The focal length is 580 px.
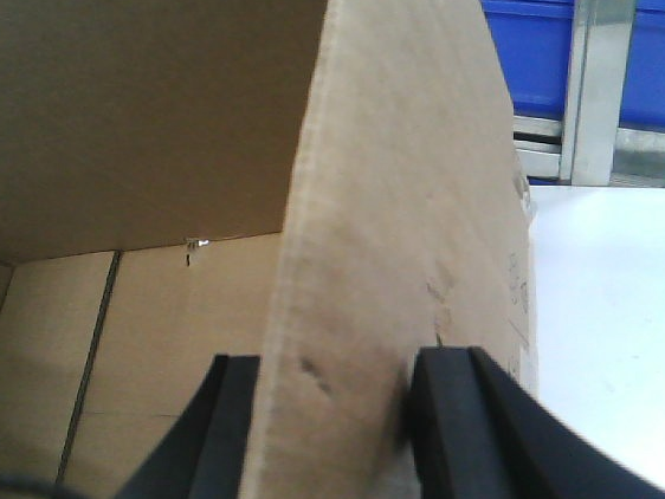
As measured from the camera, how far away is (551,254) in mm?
652

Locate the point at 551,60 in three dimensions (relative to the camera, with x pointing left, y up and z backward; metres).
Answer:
(-0.271, 0.233, -0.717)

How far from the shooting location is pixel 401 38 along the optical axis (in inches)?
4.40

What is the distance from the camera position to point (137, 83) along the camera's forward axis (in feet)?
0.764

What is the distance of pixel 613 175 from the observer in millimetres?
778

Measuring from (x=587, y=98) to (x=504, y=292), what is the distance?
1.913 ft

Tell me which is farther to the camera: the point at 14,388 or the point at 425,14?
the point at 14,388

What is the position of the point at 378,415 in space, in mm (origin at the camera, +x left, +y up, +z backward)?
(-7, -27, -95)

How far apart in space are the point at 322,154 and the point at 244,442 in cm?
4.3

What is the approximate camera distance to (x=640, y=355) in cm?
52.8

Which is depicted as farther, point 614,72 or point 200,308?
point 614,72

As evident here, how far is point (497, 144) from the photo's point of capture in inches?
7.55

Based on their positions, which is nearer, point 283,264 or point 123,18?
point 283,264

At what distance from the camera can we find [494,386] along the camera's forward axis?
0.091 meters

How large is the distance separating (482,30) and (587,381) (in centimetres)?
43.0

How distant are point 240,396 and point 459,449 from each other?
34 millimetres

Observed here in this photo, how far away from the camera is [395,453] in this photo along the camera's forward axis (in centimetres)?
10.2
